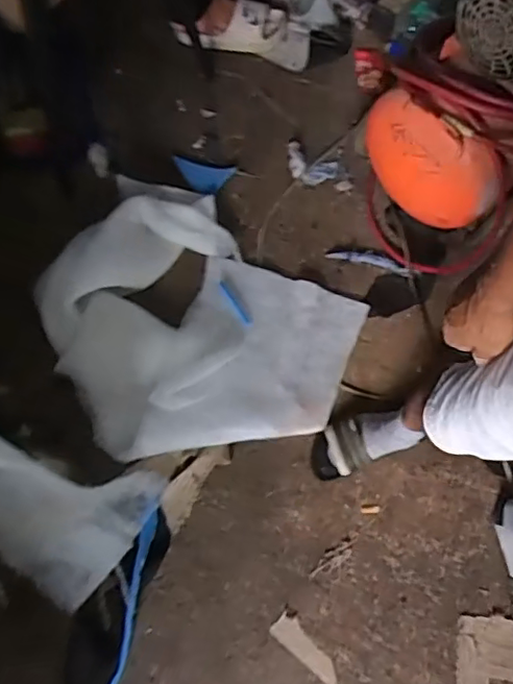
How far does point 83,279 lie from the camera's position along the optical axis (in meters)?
1.214

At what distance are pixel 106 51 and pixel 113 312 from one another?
61.3 centimetres

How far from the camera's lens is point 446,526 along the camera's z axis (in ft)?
3.743

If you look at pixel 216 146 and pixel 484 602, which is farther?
pixel 216 146

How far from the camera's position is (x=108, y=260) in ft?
4.044

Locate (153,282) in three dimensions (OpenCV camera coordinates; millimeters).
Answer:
(-211, -121, 1261)

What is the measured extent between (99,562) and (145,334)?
1.464 ft

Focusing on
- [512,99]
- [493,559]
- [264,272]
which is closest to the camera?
[512,99]

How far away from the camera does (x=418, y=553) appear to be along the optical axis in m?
1.126

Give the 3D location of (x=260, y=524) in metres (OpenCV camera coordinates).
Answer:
(0.007, 0.356, 1.148)

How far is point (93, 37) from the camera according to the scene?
1.402 metres

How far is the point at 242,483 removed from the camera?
116.9 cm

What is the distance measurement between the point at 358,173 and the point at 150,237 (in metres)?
0.481

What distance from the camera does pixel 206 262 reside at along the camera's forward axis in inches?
50.62

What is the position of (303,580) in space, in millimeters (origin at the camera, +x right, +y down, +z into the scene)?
(91, 456, 1119)

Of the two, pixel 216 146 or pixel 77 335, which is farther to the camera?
pixel 216 146

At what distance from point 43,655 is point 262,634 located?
15.82 inches

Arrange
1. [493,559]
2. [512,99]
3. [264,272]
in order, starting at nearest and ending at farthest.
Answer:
[512,99]
[493,559]
[264,272]

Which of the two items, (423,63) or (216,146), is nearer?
(423,63)

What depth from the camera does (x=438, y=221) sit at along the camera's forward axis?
1.177 m

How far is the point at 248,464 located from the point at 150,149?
0.737 metres

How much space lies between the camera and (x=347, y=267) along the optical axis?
1.302 metres

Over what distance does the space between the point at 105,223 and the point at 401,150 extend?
58.7 cm
